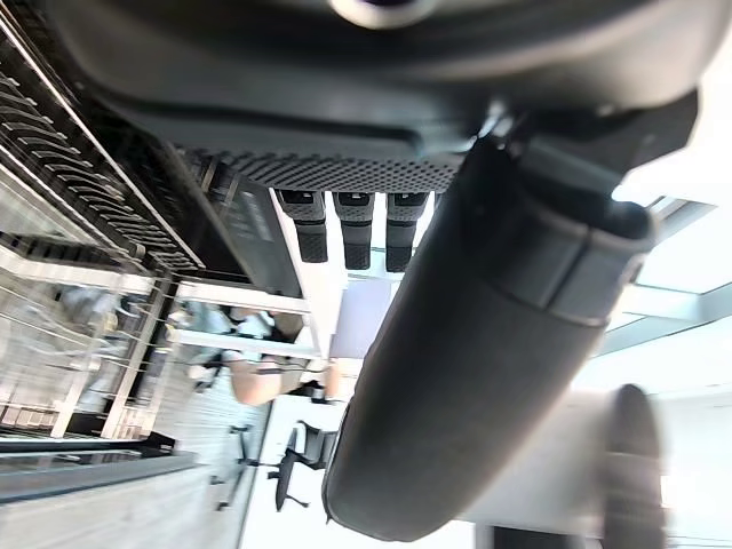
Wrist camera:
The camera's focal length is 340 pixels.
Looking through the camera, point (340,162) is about seven centimetres away.
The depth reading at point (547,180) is five centimetres.
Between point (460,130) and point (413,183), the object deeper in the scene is point (413,183).
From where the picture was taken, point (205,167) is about thirty-eight centimetres away.
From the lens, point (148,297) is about sixty-five centimetres away.
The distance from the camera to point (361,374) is eight centimetres.
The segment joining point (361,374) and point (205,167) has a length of thirty-nine centimetres.
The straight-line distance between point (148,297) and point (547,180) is seventy-six centimetres.
